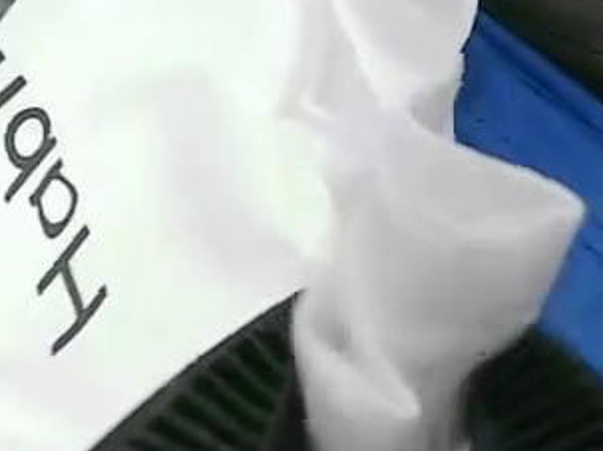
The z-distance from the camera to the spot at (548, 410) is 9.7 centimeters.
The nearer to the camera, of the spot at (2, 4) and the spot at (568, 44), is the spot at (568, 44).
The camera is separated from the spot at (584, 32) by 19.3 centimeters.
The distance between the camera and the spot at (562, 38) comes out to 19.4 centimeters.
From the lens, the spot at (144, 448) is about 9.7 centimeters away.
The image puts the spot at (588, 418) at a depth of 9.5 centimeters.
